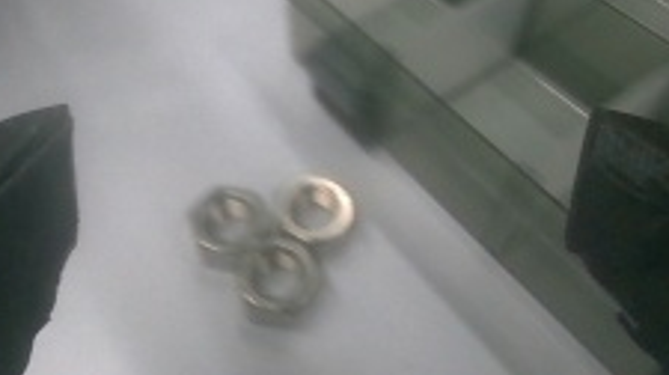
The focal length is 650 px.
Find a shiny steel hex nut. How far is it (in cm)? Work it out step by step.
Position in the image: (233, 221)
Edge pixels: (198, 245), (262, 201)
Size in pixels = sqrt((262 - 198)**2 + (245 - 201)**2) = 78 px
Physical size ~ 2.2 cm
Depth = focal length * physical size / size in pixels = 650 * 2.2 / 78 = 18.3 cm
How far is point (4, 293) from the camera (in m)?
0.07
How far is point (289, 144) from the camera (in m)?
0.21
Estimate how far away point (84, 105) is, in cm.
22.4
